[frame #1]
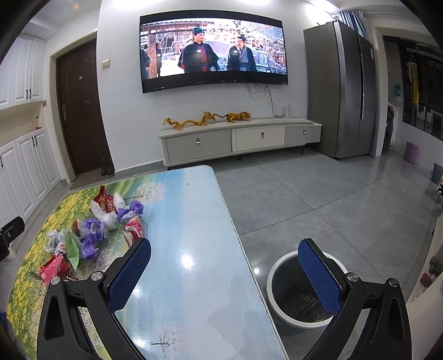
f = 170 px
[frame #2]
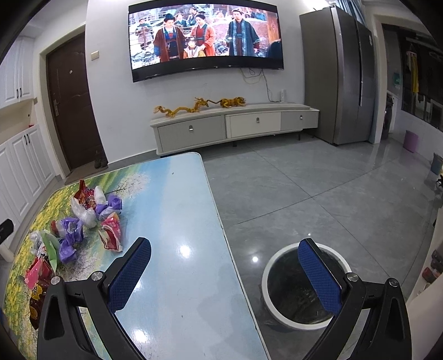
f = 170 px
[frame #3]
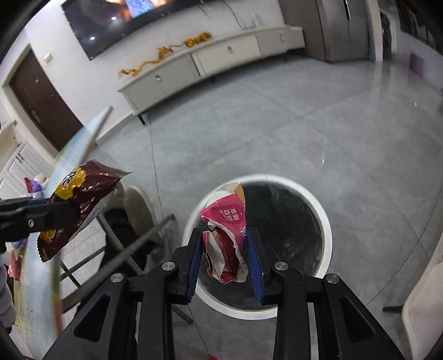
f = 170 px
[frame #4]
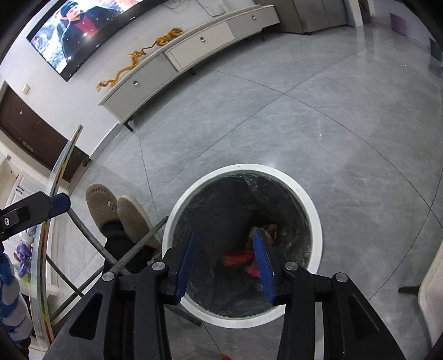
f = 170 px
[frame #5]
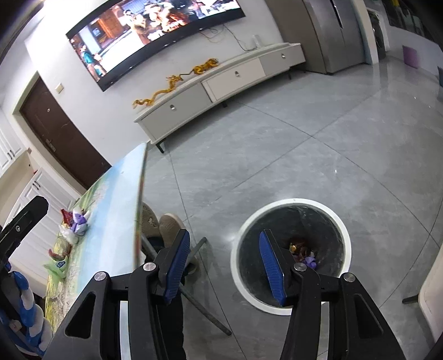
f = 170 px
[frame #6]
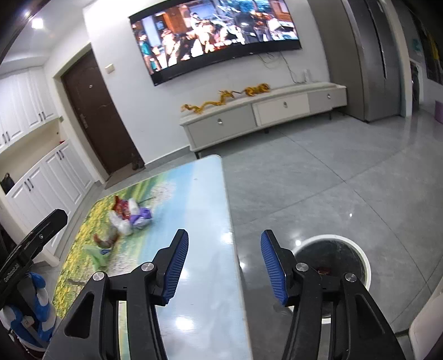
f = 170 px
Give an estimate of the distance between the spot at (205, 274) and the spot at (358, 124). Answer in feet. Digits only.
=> 6.4
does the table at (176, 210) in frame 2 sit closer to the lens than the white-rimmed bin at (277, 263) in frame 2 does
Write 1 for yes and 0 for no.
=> 1
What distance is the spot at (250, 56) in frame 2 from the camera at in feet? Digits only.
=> 4.6
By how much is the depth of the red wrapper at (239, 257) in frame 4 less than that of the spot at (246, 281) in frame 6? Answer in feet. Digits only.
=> 0.8
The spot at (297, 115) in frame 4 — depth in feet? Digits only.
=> 2.0
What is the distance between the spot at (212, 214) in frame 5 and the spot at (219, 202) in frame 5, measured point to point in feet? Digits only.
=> 0.2
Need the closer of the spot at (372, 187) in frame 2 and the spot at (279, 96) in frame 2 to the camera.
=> spot at (372, 187) in frame 2
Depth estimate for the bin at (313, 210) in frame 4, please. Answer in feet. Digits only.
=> 0.6
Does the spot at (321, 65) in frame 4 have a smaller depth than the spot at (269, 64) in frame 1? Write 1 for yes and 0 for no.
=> 1
